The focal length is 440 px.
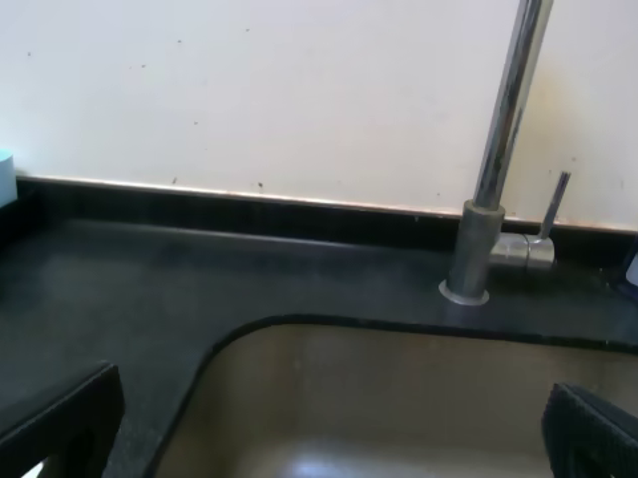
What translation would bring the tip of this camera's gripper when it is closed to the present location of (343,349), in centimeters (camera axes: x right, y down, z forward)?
(1.7, 6.3, 26.5)

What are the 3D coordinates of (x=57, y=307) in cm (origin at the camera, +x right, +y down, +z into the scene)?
(-21.0, 5.5, 35.4)

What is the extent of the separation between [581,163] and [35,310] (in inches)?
20.37

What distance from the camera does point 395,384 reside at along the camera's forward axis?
37.0 cm

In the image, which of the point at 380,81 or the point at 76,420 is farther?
the point at 380,81

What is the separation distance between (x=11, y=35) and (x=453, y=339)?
1.595ft

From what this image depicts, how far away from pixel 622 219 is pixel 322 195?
12.73 inches

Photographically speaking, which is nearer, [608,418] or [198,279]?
[608,418]

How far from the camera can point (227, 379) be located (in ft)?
1.085

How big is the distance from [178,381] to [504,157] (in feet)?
0.963

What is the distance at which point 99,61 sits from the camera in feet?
1.373

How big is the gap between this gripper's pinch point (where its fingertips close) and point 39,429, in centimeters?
5.6

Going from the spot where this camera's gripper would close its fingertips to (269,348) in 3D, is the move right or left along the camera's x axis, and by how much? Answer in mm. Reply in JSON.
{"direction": "left", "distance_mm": 45}

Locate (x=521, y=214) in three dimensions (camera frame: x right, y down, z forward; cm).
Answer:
(21.7, -2.6, 45.7)

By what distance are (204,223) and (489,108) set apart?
31.1 cm

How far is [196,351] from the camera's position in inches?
12.37

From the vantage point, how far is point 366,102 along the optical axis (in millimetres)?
418

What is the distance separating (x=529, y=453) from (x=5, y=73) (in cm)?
61.2

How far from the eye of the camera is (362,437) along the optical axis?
0.390 metres

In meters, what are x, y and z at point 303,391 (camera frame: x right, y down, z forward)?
(-0.013, 0.131, 0.373)

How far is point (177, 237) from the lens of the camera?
1.503 feet

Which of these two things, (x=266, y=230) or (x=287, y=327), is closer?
(x=287, y=327)

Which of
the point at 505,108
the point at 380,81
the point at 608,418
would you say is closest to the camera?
the point at 608,418

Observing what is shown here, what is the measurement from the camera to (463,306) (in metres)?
0.378

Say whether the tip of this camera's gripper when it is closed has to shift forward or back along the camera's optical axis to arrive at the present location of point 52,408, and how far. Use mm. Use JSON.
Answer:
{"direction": "back", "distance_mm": 22}

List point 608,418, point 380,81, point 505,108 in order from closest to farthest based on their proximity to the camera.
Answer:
point 608,418, point 505,108, point 380,81

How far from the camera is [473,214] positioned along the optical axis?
0.356 meters
